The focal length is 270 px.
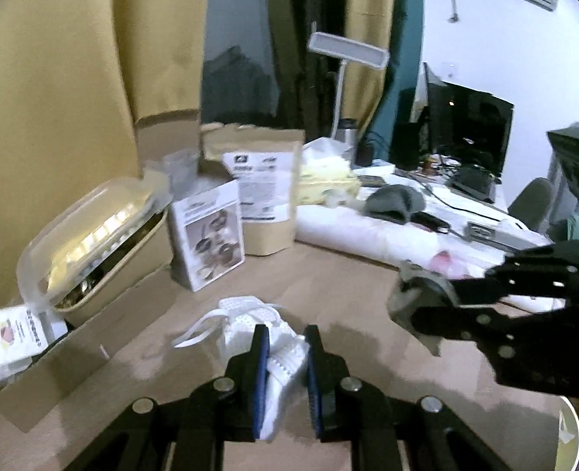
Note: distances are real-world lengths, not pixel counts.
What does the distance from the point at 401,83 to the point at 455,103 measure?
65.1 cm

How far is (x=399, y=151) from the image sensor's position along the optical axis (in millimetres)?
858

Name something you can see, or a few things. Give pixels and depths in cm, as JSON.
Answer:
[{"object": "crumpled white face mask", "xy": [241, 332], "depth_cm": 14.3}]

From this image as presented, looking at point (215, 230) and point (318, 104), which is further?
point (318, 104)

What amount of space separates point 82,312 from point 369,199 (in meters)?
0.424

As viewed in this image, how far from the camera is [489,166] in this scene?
111.6 centimetres

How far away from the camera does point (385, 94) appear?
649mm

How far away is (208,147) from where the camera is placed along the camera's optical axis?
13.62 inches

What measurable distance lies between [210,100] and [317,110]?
295mm

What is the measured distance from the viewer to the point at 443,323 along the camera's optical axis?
0.127 metres

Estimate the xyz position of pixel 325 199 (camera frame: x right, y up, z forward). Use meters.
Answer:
(0.060, 0.062, 0.446)

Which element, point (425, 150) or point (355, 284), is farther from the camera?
point (425, 150)

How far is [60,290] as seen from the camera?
6.05 inches

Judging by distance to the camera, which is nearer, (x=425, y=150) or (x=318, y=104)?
(x=318, y=104)

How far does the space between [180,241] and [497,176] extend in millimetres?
1568

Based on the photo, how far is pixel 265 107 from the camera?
72.2 centimetres

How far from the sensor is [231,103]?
24.62 inches

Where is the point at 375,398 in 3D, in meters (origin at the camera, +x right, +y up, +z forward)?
(0.026, -0.047, 0.065)
